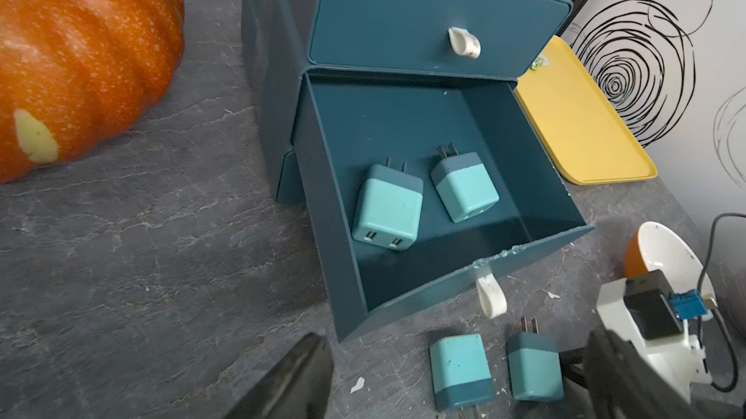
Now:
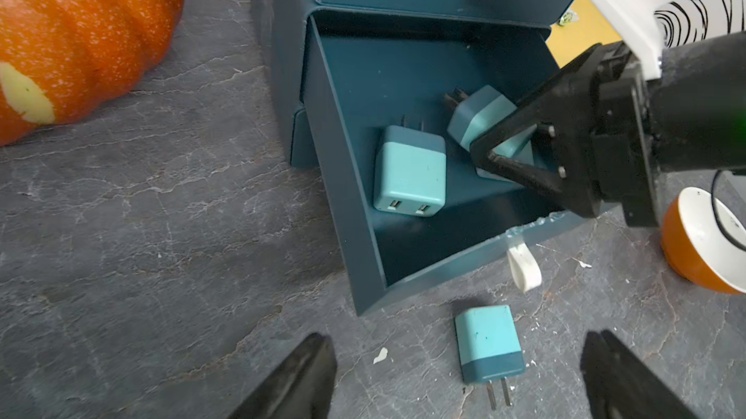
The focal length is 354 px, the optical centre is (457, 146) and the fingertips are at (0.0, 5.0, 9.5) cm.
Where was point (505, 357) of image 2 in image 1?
[476, 384]
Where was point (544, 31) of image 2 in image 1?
[512, 82]
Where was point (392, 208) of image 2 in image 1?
[368, 239]
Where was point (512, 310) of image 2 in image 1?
[484, 339]
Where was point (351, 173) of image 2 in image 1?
[338, 211]
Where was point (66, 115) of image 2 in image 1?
[68, 155]
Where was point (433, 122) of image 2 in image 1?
[415, 165]
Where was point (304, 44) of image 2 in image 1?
[298, 96]
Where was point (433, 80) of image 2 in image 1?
[411, 124]
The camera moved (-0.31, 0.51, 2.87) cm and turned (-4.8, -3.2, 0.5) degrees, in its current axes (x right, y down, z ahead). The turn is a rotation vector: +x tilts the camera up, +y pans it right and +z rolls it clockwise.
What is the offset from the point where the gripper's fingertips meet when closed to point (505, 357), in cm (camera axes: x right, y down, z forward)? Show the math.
Same point in image 1: (476, 384)
Lens distortion: small, but non-square pixels can throw off triangulation
Depth ~ 25.1 cm
Right of the camera ~ 3.4 cm
Down from the camera ~ 14.0 cm
From the fingertips = (right, down, depth) - fingertips = (3.4, 14.0, 25.1) - (0.0, 5.0, 9.5) = (3.4, 9.0, 15.6) cm
Would closing now pinch that exact spot? no
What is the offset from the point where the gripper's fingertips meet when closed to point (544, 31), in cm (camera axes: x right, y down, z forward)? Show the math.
Same point in image 1: (512, 82)
Lens distortion: small, but non-square pixels can throw off triangulation
Depth ~ 28.7 cm
Right of the camera ~ 7.1 cm
Down from the camera ~ -8.8 cm
From the fingertips = (right, down, depth) - fingertips = (7.1, -8.8, 28.7) - (0.0, 5.0, 9.5) = (7.1, -13.8, 19.2) cm
Would closing now pinch that exact spot? no
